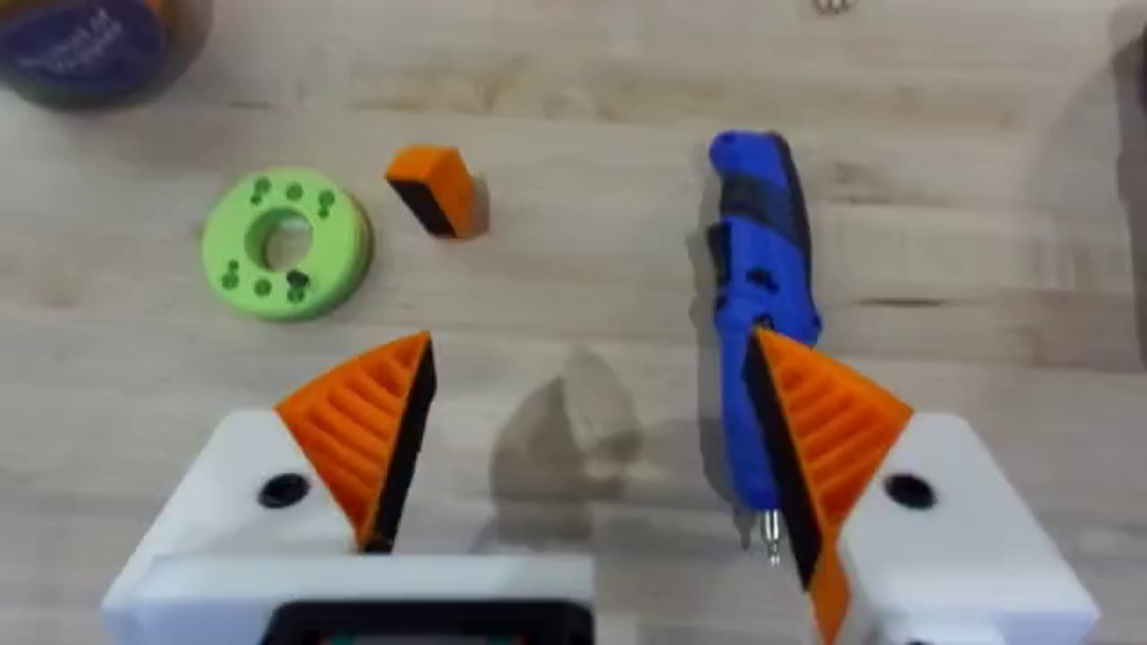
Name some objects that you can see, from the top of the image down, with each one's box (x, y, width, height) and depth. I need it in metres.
1. jar with blue lid: [0, 0, 172, 106], 0.353 m
2. blue electric screwdriver: [708, 131, 113, 433], 0.335 m
3. orange and black block: [385, 145, 92, 93], 0.312 m
4. green plastic ring: [201, 168, 172, 153], 0.364 m

